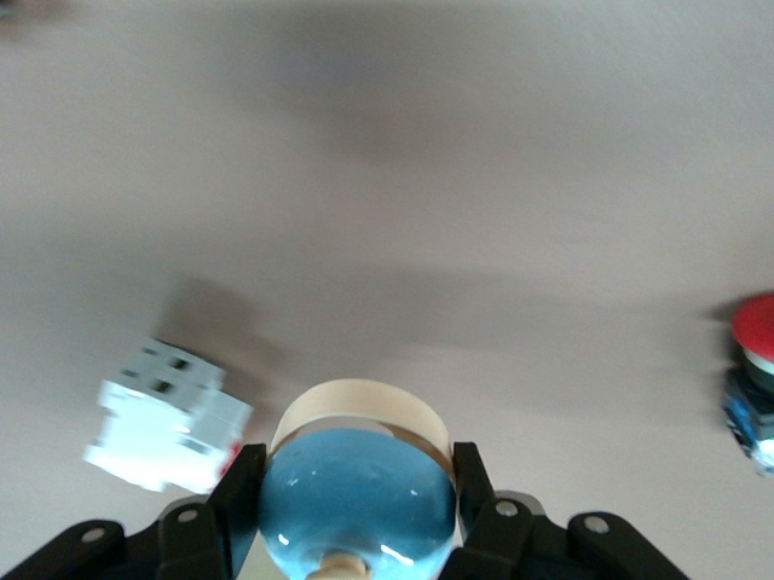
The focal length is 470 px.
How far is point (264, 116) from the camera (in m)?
0.182
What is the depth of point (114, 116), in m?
0.190
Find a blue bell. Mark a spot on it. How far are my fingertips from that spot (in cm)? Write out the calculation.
Where the fingertips would meet: at (359, 462), depth ≈ 16.4 cm
Blue bell: at (356, 502), depth ≈ 11.5 cm
Ahead = object depth - fingertip depth = 11.5 - 16.4 = -4.9 cm
Right of the fingertips ≈ 0.3 cm
Down from the fingertips ≈ -0.8 cm
Total distance = √(ahead² + right² + down²) = √((-4.9)² + 0.3² + (-0.8)²) = 5.0 cm
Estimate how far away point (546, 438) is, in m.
0.252
